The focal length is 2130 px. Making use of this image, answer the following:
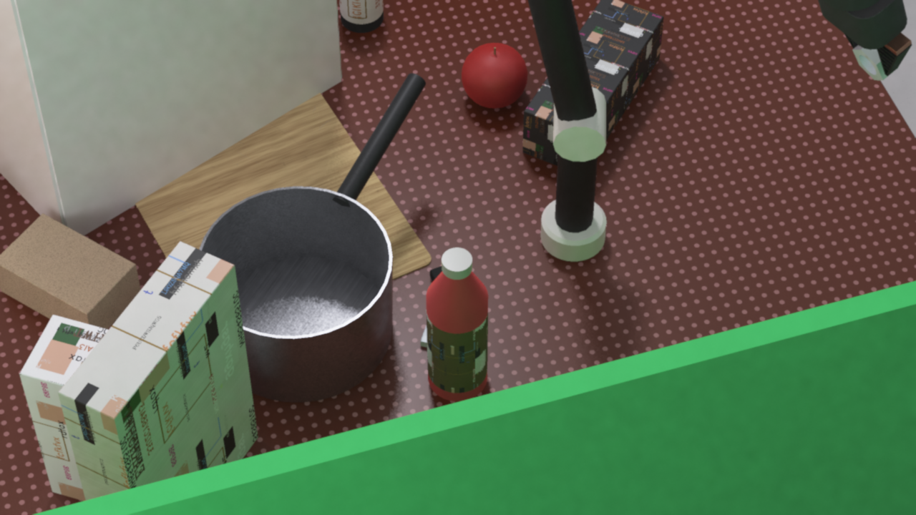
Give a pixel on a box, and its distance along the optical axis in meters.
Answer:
[67, 275], 2.251 meters

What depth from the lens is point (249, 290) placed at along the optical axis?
229.6 centimetres

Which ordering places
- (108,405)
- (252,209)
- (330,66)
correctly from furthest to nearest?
(330,66) > (252,209) > (108,405)

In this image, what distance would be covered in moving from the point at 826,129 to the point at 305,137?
0.599 m

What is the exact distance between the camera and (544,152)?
240.8 centimetres

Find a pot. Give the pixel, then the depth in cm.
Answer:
(314, 276), 230.8 cm

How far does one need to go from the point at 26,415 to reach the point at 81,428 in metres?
0.320

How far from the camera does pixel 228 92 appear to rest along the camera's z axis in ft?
7.771

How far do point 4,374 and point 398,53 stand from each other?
2.030 ft

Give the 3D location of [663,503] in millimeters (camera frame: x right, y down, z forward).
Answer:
(163, 195, 1687)

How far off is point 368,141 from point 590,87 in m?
0.260

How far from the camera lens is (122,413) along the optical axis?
1.866 meters

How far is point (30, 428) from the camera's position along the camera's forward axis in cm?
219.1

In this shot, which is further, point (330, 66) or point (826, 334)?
point (330, 66)

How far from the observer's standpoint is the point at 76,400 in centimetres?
186.7

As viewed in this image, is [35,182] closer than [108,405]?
No

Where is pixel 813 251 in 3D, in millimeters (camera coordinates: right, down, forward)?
(390, -7, 2336)

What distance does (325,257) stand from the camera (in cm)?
232.2

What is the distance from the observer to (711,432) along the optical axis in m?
1.626
